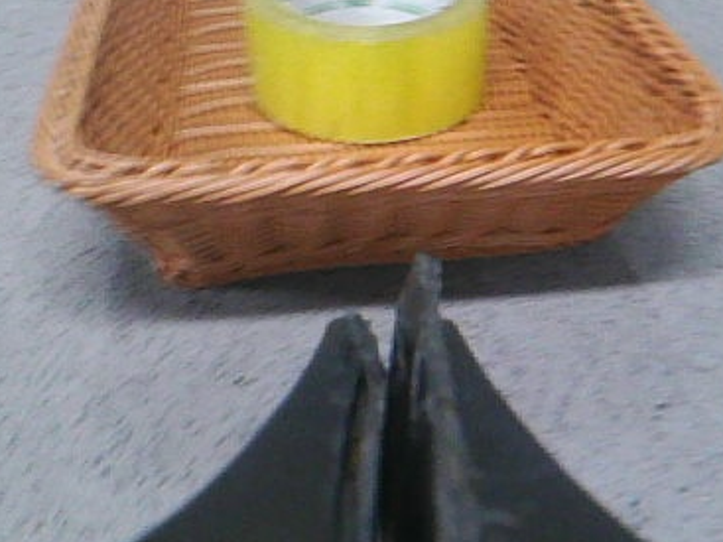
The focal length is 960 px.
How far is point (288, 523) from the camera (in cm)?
6.9
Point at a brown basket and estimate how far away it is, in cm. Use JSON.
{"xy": [599, 111], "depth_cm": 40.8}
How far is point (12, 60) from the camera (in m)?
0.52
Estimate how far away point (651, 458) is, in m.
0.29
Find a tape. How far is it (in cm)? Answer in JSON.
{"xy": [367, 34], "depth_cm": 39.3}
